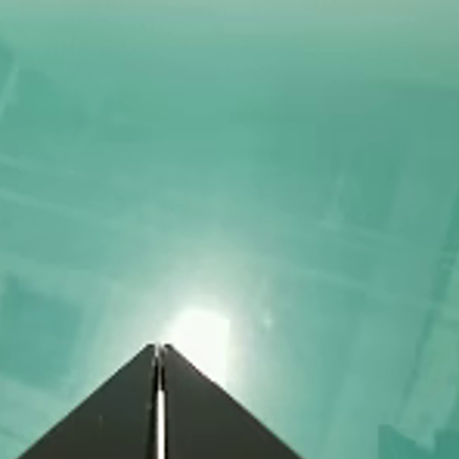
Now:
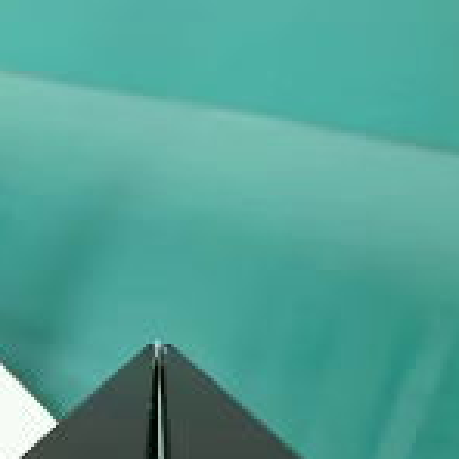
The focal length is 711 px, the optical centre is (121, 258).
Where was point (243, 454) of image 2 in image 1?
on the gripper
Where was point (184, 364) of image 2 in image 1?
on the gripper
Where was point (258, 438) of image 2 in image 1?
on the gripper
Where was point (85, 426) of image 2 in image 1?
on the gripper
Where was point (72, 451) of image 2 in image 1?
on the gripper
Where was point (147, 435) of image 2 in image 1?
on the gripper
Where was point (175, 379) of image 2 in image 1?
on the gripper
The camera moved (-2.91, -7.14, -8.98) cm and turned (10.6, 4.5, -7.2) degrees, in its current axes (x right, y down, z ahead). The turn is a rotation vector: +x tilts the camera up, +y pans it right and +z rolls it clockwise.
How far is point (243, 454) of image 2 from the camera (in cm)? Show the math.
Match in image 1: it moves with the camera, so can't triangulate
Estimated depth ≈ 11.3 cm
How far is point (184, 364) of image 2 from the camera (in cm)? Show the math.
Match in image 1: it moves with the camera, so can't triangulate
Estimated depth ≈ 15.7 cm
